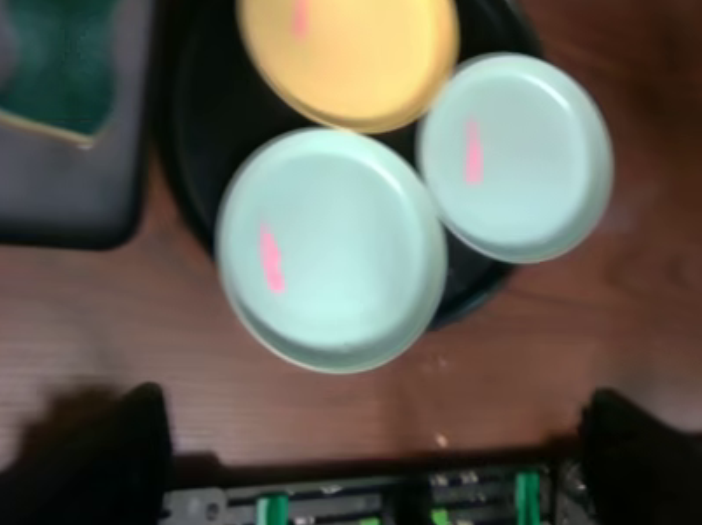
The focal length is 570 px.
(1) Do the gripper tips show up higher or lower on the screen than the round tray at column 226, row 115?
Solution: In the image, the gripper tips appear lower than the round tray at column 226, row 115.
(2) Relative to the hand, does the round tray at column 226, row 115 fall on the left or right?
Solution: Left, that's it.
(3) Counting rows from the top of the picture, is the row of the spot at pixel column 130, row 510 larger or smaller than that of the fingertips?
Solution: The row number is larger for the spot at pixel column 130, row 510.
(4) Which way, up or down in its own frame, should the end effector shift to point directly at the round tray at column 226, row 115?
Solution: To aim directly at the round tray at column 226, row 115, the end effector must shift, in its own frame, down.
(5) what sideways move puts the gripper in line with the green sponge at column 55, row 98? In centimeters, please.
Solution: For the green sponge at column 55, row 98: 21cm left.
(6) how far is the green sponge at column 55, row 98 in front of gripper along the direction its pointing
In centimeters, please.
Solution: Around 28cm forward.
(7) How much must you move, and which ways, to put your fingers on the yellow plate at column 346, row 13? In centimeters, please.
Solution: The yellow plate at column 346, row 13 is 3cm left, 1cm up and 43cm forward.
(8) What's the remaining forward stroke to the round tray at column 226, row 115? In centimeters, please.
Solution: Around 35cm forward.
